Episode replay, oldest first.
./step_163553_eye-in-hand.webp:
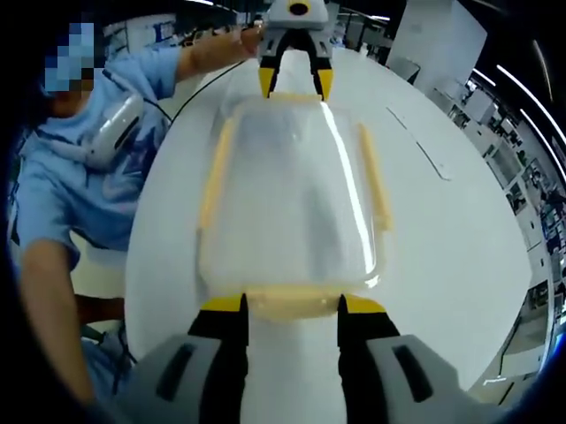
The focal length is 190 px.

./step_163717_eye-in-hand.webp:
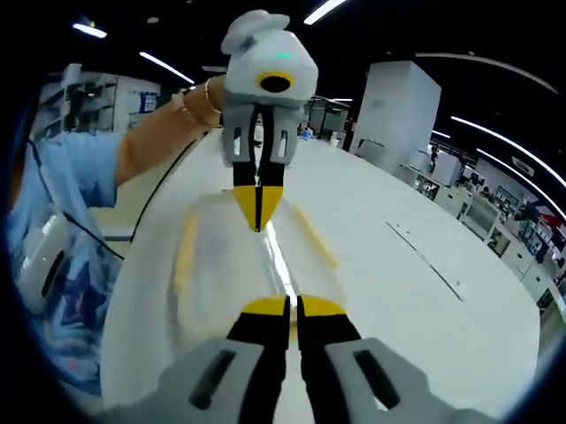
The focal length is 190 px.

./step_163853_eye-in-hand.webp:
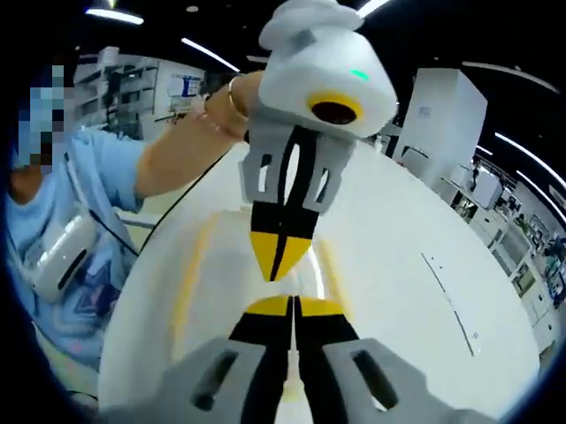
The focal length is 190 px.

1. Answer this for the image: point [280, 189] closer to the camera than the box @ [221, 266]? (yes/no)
Yes.
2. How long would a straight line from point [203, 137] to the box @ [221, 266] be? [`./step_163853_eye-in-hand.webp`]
174mm.
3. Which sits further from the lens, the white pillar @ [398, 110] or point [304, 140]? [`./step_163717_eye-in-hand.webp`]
The white pillar @ [398, 110].
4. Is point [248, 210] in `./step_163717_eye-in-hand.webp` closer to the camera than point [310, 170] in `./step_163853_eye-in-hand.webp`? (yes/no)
No.
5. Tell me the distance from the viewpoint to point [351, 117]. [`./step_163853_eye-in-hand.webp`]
79mm.
